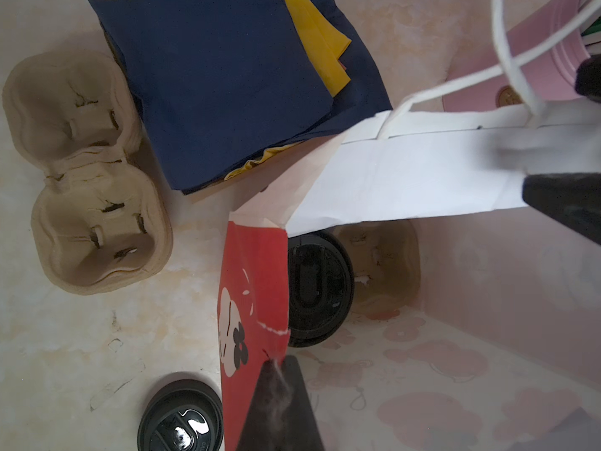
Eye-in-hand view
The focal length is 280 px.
Operator: What distance is point (x=125, y=189) from the camera at?
A. 37.7cm B. 18.8cm C. 26.6cm
Robot: C
Operator: Judging from the image, how far is point (x=344, y=156) from point (x=120, y=300)?
A. 20.9cm B. 14.0cm C. 31.0cm D. 9.5cm
Robot: C
Operator: Identify the one closer to the camera: point (x=182, y=283) or point (x=280, y=181).
A. point (x=280, y=181) B. point (x=182, y=283)
Robot: A
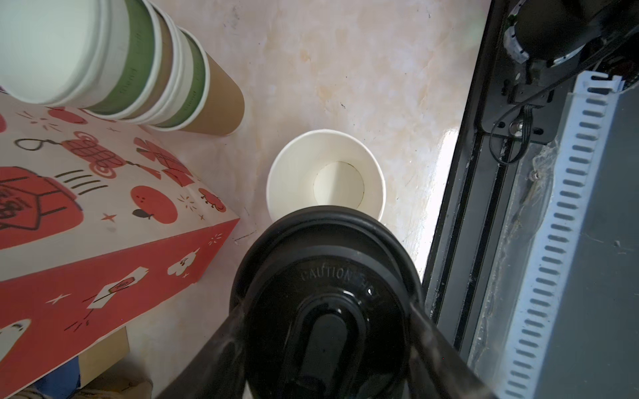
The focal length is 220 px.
Operator: What distance is the black sip lid at (x=324, y=263) from the camera at?
A. 5.3cm B. 13.3cm C. 3.3cm D. 8.4cm
Robot: D
Operator: Judging from the image, how far is the black sip lid at (x=324, y=263) from point (x=279, y=329)?
A. 2.9cm B. 6.3cm
Robot: A
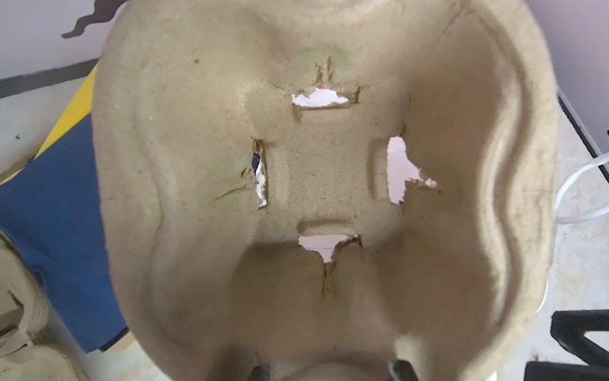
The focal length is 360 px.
Operator: What distance is point (x=511, y=107) from the camera at?
A. 13.6cm B. 23.0cm C. 8.1cm D. 38.8cm
Robot: C
Operator: Judging from the image, how far is the blue box at (x=55, y=222) from point (x=70, y=154)?
A. 11.4cm B. 7.1cm
Robot: B
